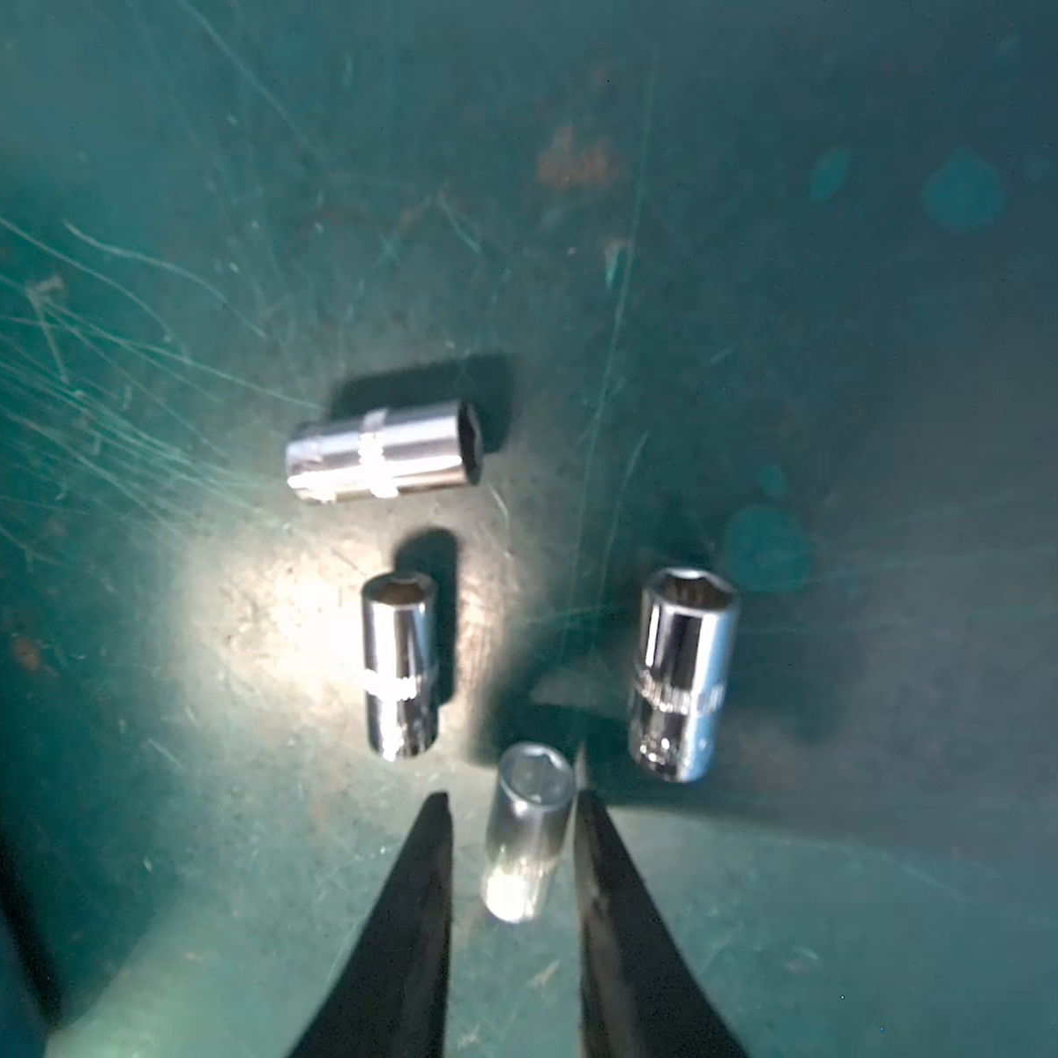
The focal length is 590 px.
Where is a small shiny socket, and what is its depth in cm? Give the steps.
Position in the image: (537, 777)
Opposite edges: (487, 827), (564, 840)
Size in the image = sqrt((564 - 487)**2 + (840 - 827)**2) = 78 px
Actual size ~ 1.2 cm
Depth = focal length * actual size / size in the image = 590 * 1.2 / 78 = 9.1 cm
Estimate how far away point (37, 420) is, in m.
0.103
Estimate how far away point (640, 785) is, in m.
0.099
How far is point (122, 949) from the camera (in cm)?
14.1
